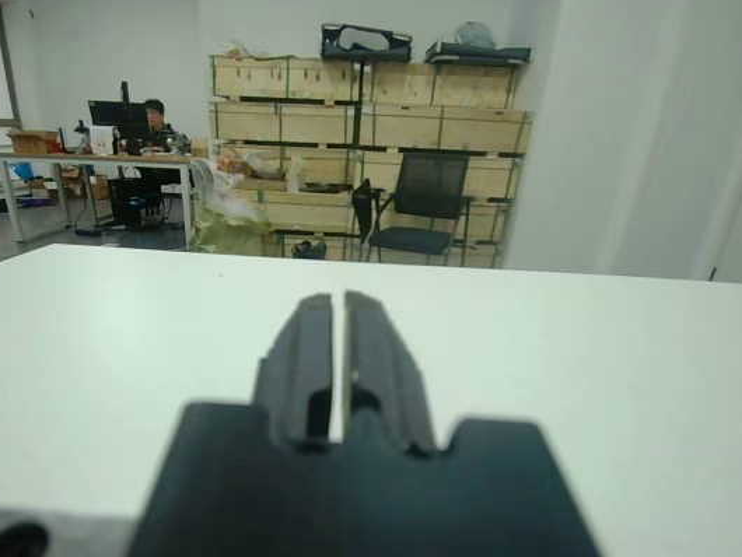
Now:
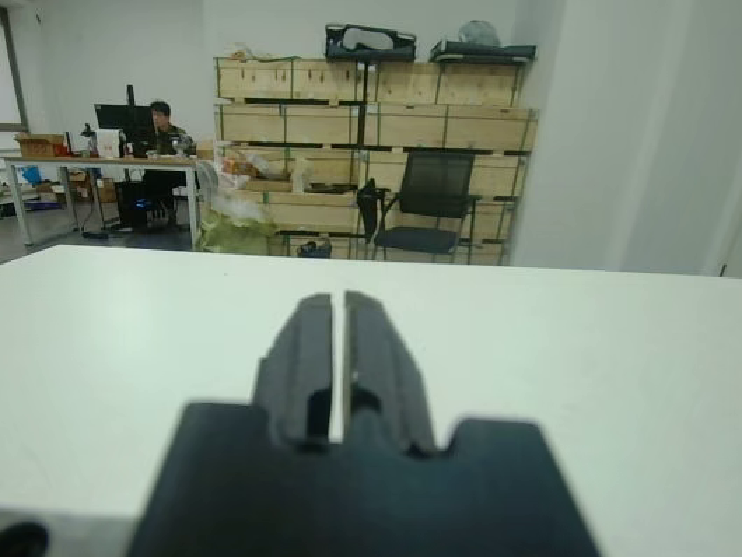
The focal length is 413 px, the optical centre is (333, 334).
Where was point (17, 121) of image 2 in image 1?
[9, 116]
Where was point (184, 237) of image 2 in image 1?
[178, 235]
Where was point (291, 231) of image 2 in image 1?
[286, 230]
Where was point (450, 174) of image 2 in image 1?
[444, 175]
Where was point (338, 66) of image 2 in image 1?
[334, 66]
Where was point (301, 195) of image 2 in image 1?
[296, 194]
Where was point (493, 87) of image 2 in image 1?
[488, 89]
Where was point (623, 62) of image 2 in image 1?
[617, 65]
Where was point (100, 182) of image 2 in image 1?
[93, 179]
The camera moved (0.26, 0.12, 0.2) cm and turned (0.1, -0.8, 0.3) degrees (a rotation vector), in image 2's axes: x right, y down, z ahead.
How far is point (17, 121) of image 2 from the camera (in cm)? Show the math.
In image 1: (9, 116)
Lens distortion: small
With the camera's turn undone = (9, 116) rotated by (-0.1, 0.8, -0.3) degrees = (17, 121)
Disparity in x = 17 - 17 = 0 px, too small to triangulate
Depth by eye ≈ 452.7 cm
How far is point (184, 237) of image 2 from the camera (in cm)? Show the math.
In image 1: (178, 235)
Lens distortion: small
With the camera's turn undone = (178, 235) rotated by (-0.1, 0.8, -0.3) degrees = (184, 237)
Disparity in x = 184 - 184 = 0 px, too small to triangulate
Depth by eye ≈ 385.0 cm
